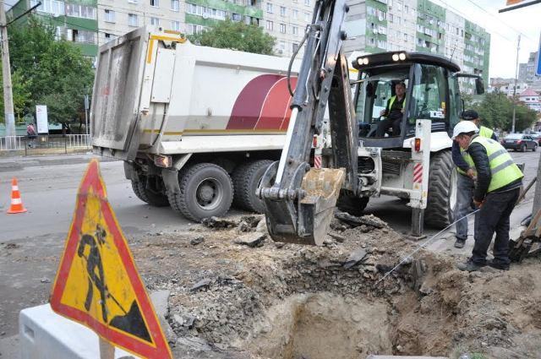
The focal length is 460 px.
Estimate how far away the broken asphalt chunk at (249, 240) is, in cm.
558.2
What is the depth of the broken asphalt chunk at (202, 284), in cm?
422.5
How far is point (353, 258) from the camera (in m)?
5.062
